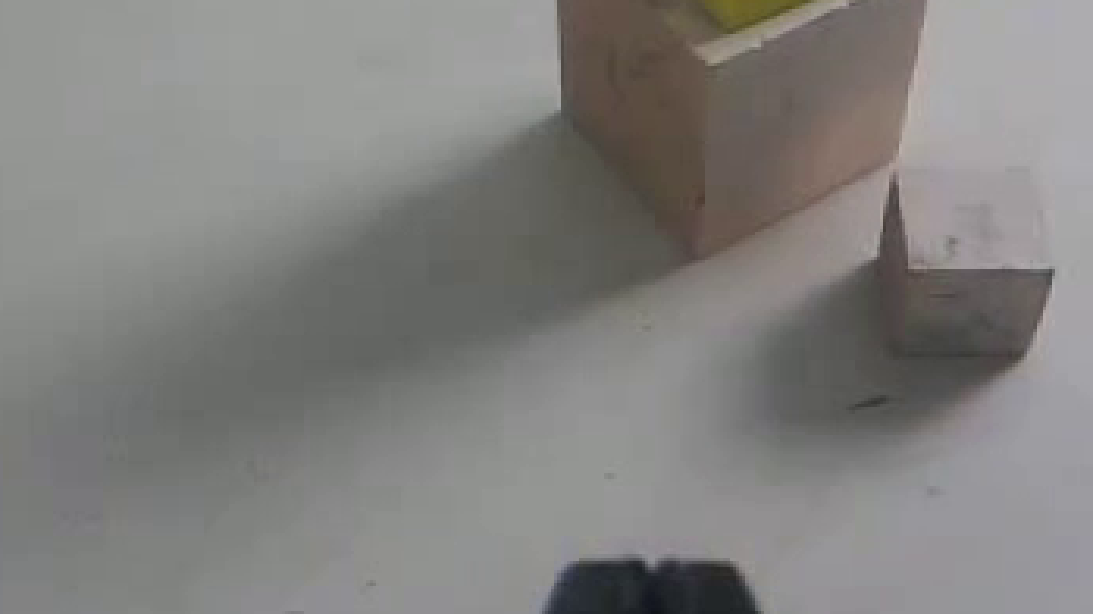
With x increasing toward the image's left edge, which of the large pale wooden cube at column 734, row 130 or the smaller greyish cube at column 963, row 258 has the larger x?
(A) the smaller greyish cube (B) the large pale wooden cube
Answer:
B
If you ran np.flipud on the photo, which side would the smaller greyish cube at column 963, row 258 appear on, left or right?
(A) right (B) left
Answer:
A
